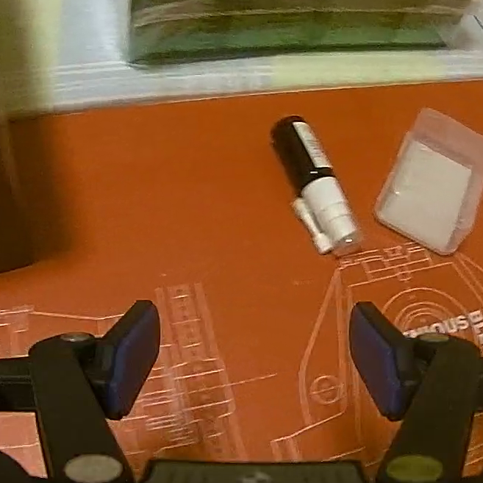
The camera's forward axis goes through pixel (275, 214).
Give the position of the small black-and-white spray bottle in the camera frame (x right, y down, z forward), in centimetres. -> 3.4, 0.3, 31.3
